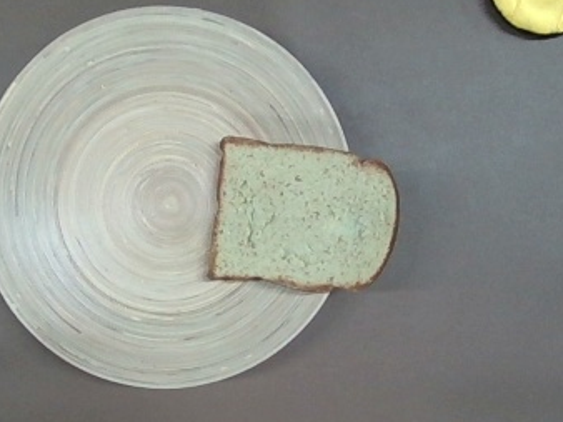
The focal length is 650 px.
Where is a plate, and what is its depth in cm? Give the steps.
Pixel: (105, 219)
Endpoints: (130, 386), (180, 7)
Span in the image = √((180 - 130)² + (386 - 7)²) = 382 px
Actual span ≈ 30.6 cm
Distance from the camera = focal length × actual span / span in the image = 650 × 30.6 / 382 = 52.1 cm
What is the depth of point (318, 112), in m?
0.508
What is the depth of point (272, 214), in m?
0.510
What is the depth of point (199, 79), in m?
0.516
